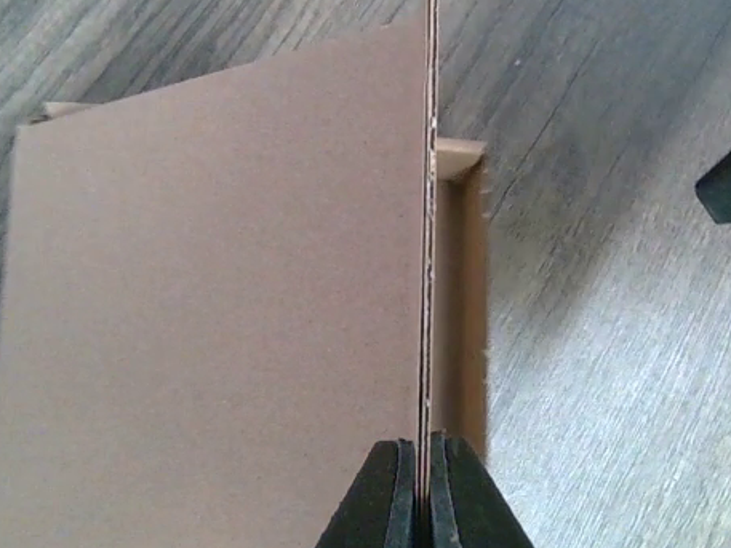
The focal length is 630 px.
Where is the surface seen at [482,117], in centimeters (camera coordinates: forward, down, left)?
(22.8, -5.8, -4.3)

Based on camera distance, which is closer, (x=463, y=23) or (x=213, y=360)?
(x=213, y=360)

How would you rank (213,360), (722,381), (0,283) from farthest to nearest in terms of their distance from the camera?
(722,381), (0,283), (213,360)

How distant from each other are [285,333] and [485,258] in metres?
0.090

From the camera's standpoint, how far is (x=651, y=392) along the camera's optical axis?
0.229 meters

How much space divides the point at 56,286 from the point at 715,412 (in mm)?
234

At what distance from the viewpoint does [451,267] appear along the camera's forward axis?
220mm

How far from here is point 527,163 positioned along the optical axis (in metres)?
0.229

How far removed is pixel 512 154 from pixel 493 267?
4.3 centimetres

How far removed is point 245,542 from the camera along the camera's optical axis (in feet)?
0.532

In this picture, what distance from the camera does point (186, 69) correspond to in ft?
0.717

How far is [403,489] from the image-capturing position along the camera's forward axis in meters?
0.078

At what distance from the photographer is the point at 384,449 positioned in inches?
3.50

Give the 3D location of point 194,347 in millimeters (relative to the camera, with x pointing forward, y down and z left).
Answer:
(169, 19, 44)

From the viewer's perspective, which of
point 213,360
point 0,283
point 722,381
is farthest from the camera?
point 722,381

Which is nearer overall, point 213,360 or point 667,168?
point 213,360

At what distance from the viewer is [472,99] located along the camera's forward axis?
0.746 ft

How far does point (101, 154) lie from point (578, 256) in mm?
165

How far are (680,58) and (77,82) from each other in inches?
8.83

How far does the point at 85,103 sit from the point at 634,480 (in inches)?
9.27

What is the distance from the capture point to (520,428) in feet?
0.734

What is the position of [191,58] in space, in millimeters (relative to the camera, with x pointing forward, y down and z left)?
(219, -75, 60)
